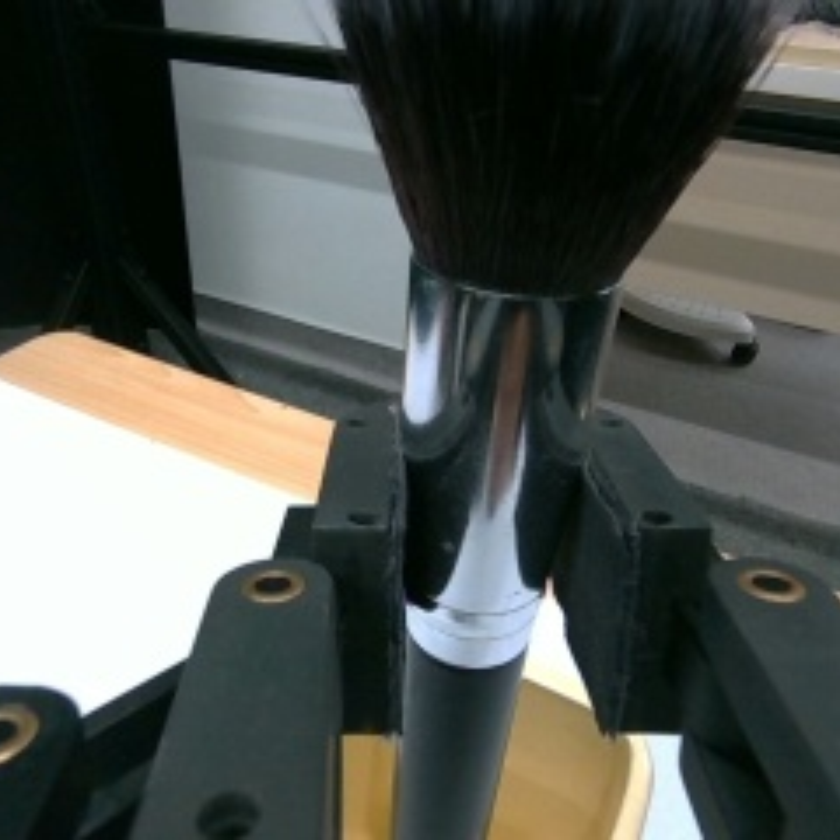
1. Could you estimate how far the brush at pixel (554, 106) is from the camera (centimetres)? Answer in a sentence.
The z-distance from the camera to the brush at pixel (554, 106) is 5.9 cm.
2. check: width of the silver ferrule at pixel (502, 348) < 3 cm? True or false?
true
